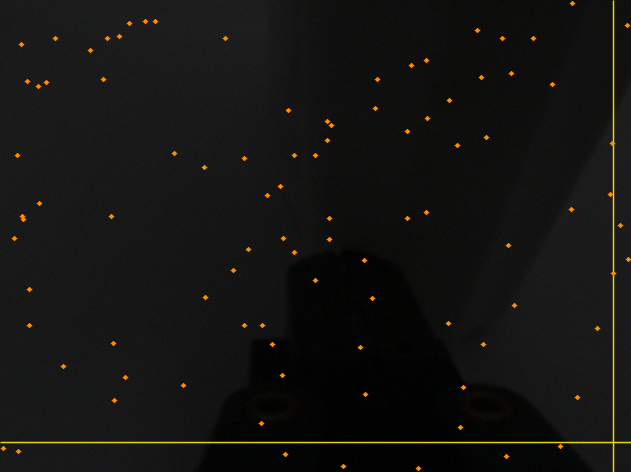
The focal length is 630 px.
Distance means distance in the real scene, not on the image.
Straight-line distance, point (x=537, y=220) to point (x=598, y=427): 55 mm.
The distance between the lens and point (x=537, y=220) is 93 mm.
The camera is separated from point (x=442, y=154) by 96 mm.
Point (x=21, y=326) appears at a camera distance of 134 mm.
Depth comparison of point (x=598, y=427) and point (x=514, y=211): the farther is point (x=598, y=427).
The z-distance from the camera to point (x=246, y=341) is 133 mm.
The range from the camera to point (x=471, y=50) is 82 mm.
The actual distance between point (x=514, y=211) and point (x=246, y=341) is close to 65 mm.
